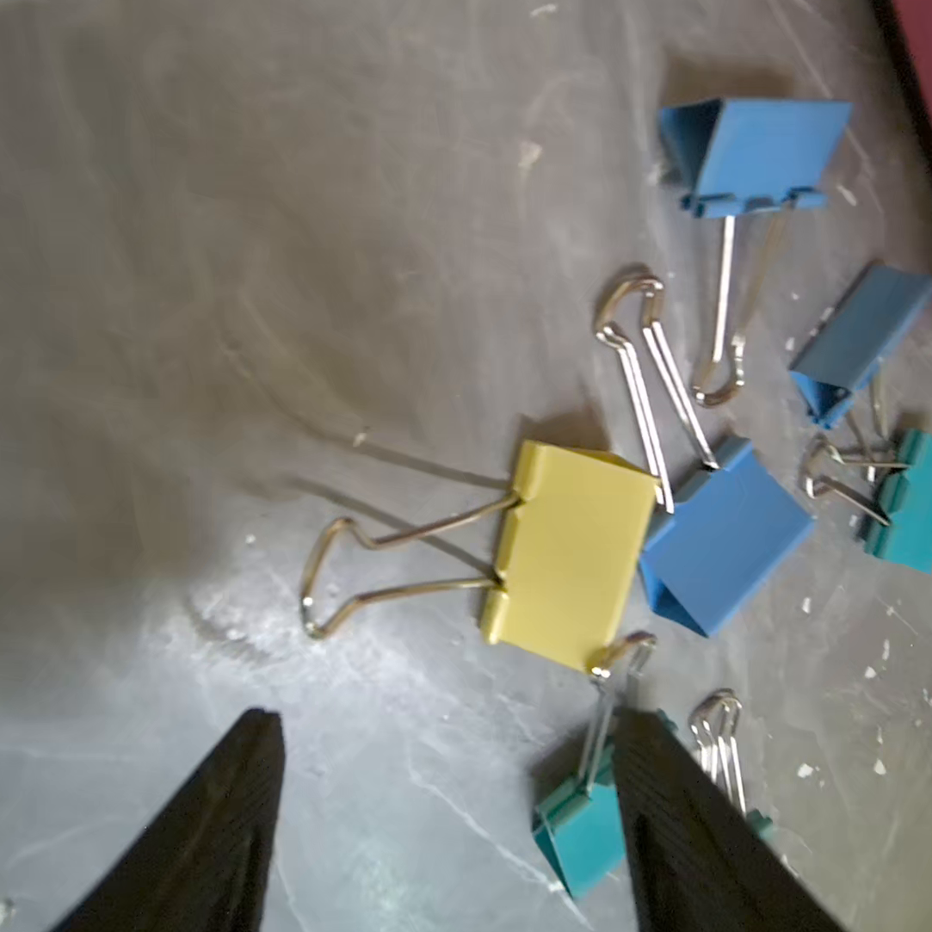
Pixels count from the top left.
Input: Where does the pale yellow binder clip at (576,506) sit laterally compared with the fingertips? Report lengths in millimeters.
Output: right by 34 millimeters
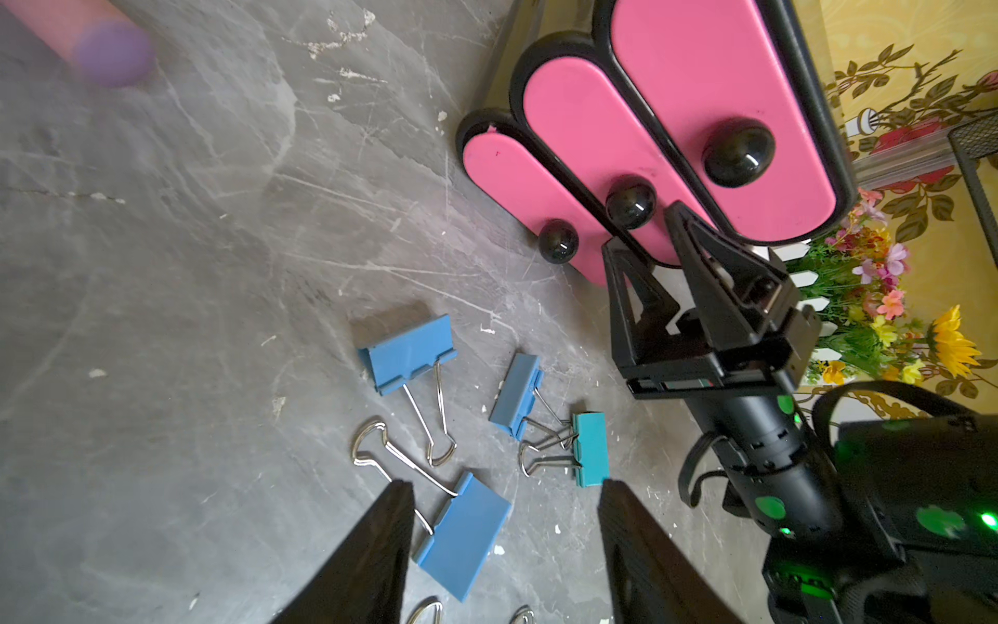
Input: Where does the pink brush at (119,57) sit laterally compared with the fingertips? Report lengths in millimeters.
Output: left by 140 millimeters
